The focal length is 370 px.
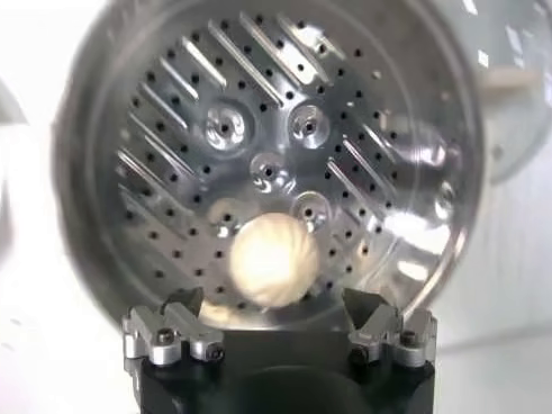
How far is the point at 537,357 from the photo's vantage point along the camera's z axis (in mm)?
495

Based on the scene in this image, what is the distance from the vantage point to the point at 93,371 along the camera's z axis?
455 millimetres

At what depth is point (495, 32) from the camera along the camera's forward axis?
0.539 meters

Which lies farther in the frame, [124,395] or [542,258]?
[542,258]

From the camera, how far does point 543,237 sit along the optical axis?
0.637 m

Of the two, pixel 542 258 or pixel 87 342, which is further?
pixel 542 258

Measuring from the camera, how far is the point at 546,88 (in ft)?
1.930

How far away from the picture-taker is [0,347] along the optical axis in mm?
419

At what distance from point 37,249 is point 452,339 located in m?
0.575

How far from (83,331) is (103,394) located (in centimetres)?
9.2

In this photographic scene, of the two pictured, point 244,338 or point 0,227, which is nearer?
point 244,338

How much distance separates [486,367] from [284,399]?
1.569 ft

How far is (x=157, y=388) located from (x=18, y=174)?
1.232 ft

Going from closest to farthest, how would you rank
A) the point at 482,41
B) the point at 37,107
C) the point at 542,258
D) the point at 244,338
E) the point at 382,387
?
the point at 382,387 < the point at 244,338 < the point at 37,107 < the point at 482,41 < the point at 542,258

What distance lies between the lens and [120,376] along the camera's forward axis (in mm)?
465

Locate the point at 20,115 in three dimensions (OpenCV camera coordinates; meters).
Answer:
(-0.282, -0.101, 0.390)

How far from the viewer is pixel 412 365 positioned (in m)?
0.148

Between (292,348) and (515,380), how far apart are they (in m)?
0.450

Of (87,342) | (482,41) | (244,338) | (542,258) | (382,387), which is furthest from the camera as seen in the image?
(542,258)

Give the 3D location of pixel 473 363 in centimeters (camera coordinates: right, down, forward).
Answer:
(26.3, 20.9, 50.0)

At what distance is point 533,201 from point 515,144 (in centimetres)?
10.5

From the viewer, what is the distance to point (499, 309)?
1.977ft

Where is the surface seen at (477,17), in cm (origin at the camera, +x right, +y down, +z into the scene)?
(28.0, -26.4, 52.5)
